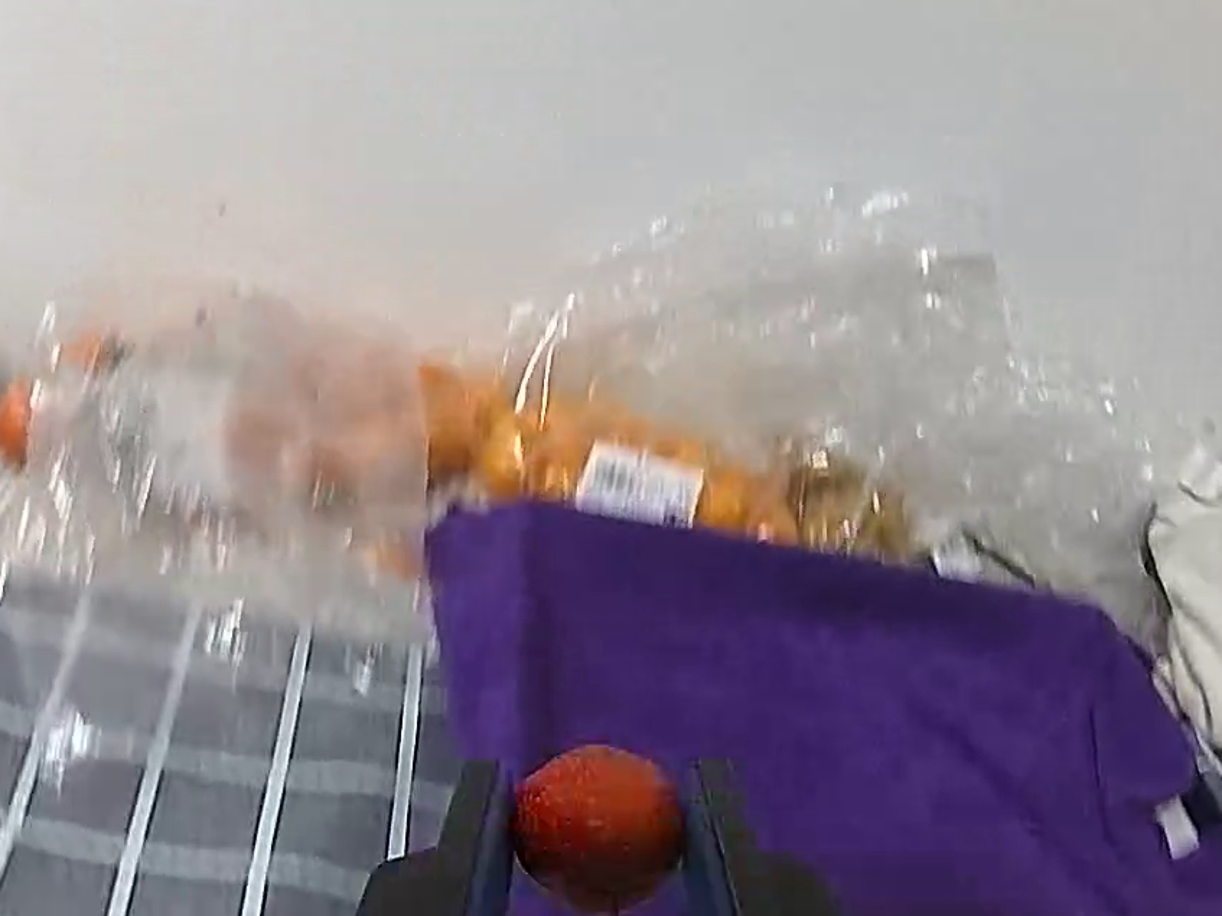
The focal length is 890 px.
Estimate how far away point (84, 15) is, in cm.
34.4
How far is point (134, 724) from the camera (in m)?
0.267
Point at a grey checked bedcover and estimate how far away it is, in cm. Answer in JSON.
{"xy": [33, 859], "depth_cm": 21.8}
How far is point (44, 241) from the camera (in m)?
0.413
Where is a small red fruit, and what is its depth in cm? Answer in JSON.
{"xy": [599, 825], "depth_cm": 11.0}
